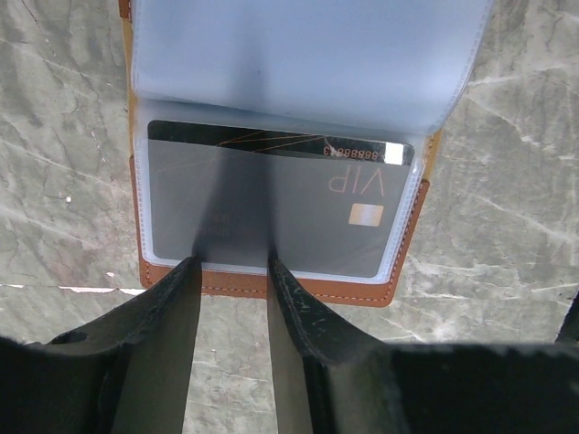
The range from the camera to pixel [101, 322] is 8.1 cm.
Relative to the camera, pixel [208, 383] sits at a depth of 19.1 cm.
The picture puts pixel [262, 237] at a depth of 14.4 cm.
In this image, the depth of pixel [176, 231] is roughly 14.1 cm.
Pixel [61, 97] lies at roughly 12.9 cm from the camera.
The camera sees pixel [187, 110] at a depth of 12.1 cm.
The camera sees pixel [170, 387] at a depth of 8.9 cm.
